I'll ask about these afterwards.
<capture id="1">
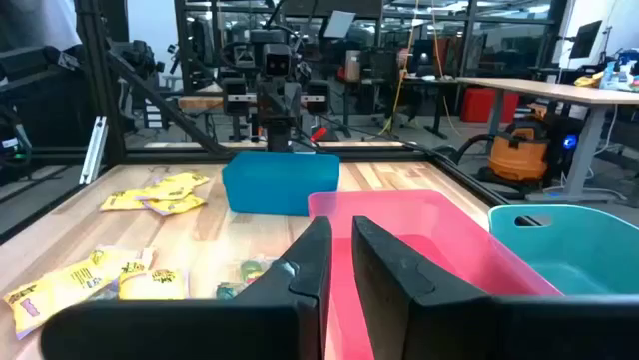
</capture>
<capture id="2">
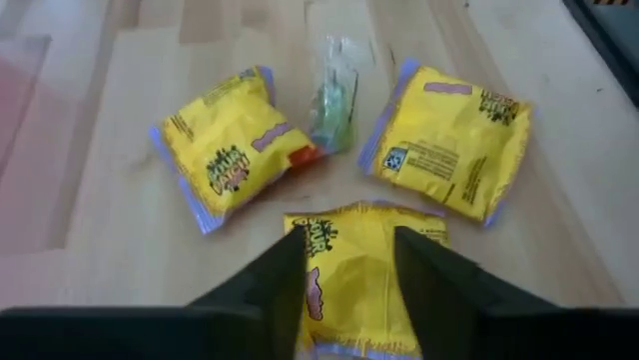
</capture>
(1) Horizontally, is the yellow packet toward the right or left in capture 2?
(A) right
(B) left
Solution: (A)
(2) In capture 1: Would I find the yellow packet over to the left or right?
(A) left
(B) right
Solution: (A)
